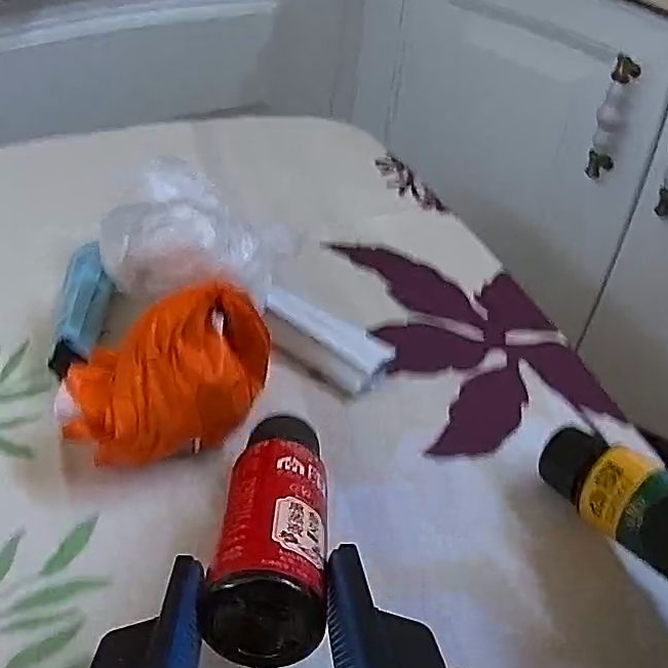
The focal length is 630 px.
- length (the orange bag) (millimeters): 54
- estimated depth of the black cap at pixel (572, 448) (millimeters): 154
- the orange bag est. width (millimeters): 37
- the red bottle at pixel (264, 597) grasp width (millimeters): 20
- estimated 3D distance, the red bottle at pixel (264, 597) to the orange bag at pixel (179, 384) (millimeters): 64
